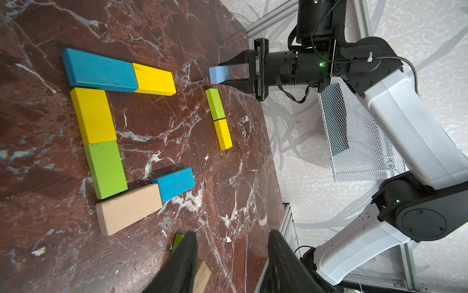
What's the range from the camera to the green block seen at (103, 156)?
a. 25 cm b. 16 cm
b. 16 cm
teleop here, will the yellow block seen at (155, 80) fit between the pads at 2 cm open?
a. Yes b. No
b. No
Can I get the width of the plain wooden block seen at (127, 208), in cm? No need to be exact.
3 cm.
